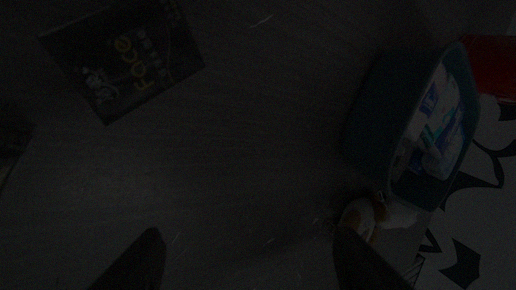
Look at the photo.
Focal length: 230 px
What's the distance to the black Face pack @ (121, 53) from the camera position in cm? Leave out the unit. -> 11.2
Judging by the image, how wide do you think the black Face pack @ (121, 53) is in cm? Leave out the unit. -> 6.1
